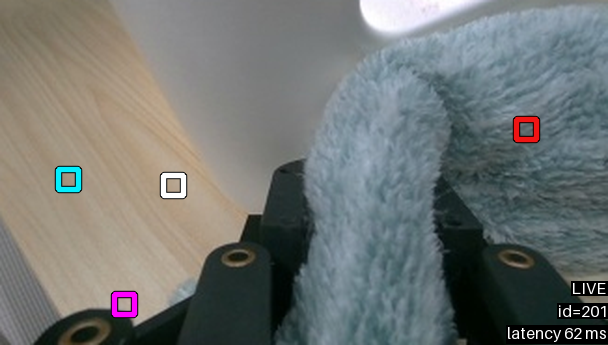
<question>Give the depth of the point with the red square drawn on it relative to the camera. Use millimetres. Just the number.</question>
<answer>83</answer>
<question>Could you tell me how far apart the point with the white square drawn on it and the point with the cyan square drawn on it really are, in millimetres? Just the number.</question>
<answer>53</answer>
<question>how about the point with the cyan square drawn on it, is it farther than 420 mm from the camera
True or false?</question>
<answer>false</answer>
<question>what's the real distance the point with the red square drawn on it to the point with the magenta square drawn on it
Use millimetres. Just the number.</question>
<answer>146</answer>
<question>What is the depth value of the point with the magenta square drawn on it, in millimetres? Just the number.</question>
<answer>154</answer>
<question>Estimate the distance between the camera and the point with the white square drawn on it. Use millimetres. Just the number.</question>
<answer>183</answer>
